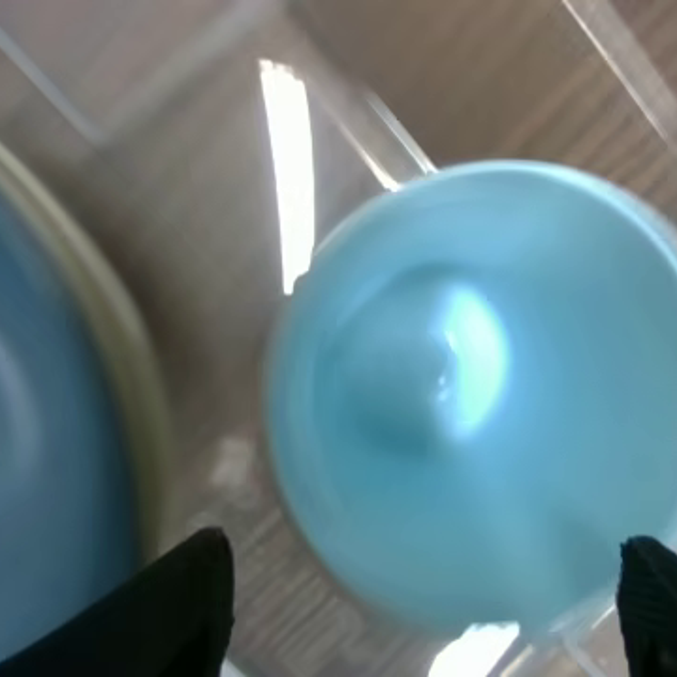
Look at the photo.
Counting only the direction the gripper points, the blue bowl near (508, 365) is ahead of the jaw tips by 92 millimetres.
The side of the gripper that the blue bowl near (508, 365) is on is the right.
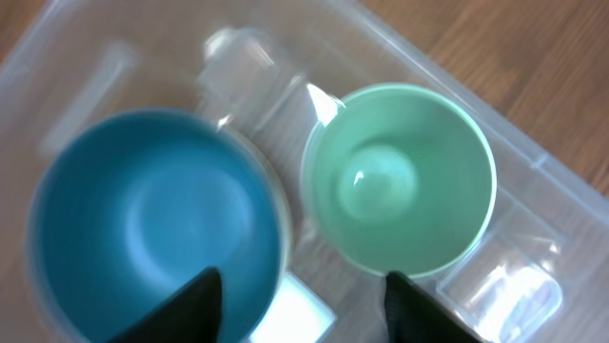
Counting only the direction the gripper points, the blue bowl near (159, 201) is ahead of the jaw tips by 149 millimetres.
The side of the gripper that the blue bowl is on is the left.
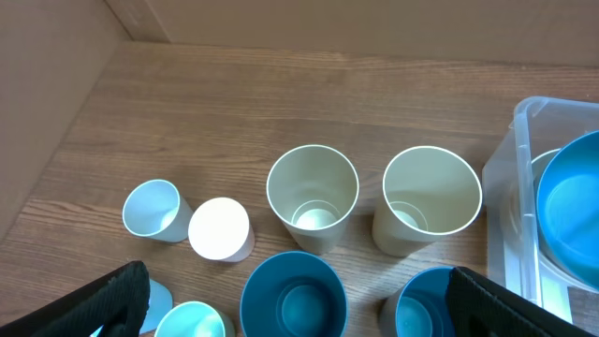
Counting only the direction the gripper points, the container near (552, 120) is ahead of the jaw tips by 282 millimetres.
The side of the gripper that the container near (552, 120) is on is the right.
